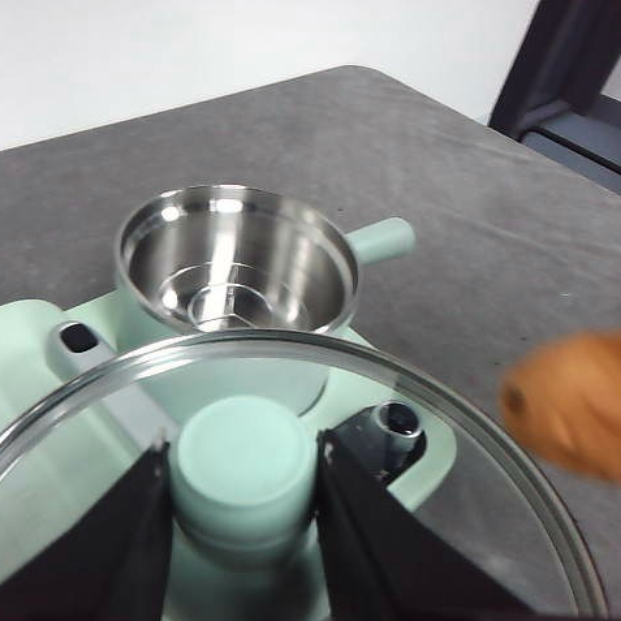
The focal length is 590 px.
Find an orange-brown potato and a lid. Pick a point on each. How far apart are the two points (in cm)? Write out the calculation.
Orange-brown potato: pixel (577, 397), depth ~ 23.3 cm
Lid: pixel (466, 482), depth ~ 44.2 cm
Gap in the image plane ~ 9.9 cm
Depth gap = 44.2 - 23.3 = 20.9 cm
Distance = sqrt(gap in the image plane**2 + depth gap**2) = sqrt(9.9**2 + 20.9**2) = 23.1 cm
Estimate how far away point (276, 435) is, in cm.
11.6
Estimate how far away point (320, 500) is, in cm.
10.9
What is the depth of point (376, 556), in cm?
7.8
